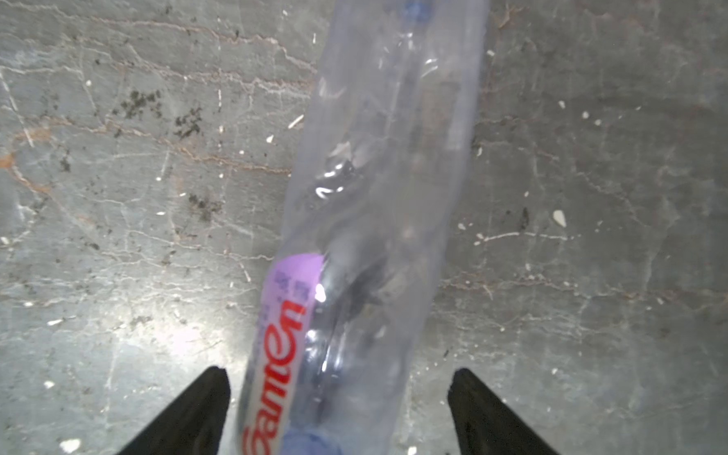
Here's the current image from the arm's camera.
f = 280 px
The image puts point (491, 85) at a depth of 5.1 inches.
Of the two, point (454, 395) and point (317, 163), the one nearest the camera is point (454, 395).
The depth of point (455, 147) is 5.1 inches.
Point (90, 143) is at a depth of 3.9 inches.
